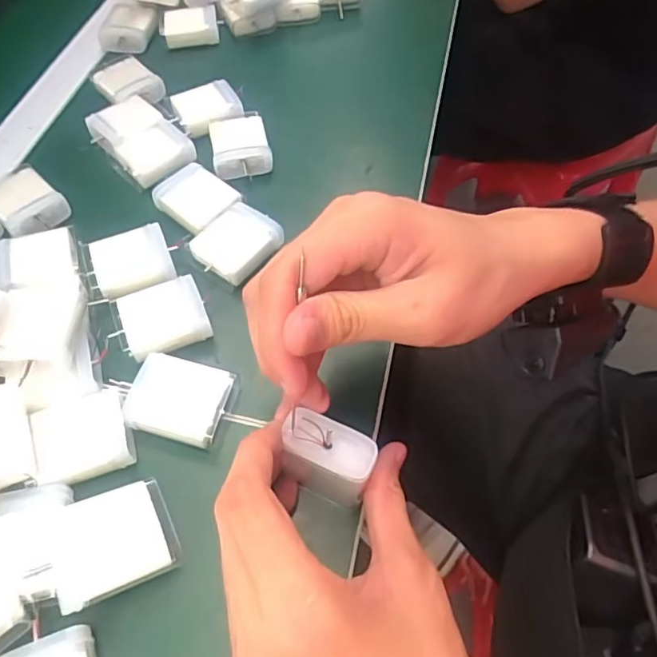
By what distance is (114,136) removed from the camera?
399 mm

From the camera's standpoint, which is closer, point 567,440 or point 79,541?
point 79,541

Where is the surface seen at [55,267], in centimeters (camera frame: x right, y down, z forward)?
(-16.8, -3.8, 32.5)

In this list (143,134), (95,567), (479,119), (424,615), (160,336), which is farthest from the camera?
(479,119)

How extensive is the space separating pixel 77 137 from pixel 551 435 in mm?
432

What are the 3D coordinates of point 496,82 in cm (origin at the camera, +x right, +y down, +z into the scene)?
(21.3, -31.6, 72.3)

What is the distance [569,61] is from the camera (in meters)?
0.704

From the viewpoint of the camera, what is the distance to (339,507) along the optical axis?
0.889 ft

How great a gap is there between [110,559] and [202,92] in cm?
35.0

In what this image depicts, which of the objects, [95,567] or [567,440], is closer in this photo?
[95,567]

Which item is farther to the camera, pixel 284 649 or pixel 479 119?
pixel 479 119

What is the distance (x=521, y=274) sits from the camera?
244 millimetres

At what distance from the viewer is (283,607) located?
6.91 inches

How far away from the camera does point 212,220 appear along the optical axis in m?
0.352

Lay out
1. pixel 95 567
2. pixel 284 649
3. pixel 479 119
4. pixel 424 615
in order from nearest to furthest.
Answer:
pixel 284 649, pixel 424 615, pixel 95 567, pixel 479 119

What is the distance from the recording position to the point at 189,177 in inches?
14.63

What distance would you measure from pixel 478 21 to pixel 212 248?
50.4 cm

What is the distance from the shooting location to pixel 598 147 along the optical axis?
830 mm

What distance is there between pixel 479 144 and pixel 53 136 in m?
0.585

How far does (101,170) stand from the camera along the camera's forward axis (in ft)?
1.296

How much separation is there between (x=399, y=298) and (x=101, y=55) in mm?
423

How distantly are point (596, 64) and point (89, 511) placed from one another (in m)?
0.763

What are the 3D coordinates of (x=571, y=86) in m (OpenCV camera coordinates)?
(0.309, -0.312, 0.733)
